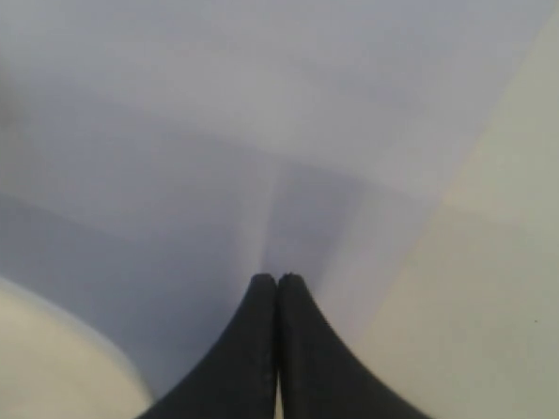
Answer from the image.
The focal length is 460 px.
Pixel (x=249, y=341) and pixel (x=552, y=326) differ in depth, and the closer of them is pixel (x=249, y=341).
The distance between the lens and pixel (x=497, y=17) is one hundred fifty-two millimetres.
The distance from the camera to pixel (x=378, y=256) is one hundred thirty-five millimetres.
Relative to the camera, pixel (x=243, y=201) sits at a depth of one hundred twenty-nine millimetres.
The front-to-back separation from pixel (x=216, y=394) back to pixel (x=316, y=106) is sixty-eight millimetres.
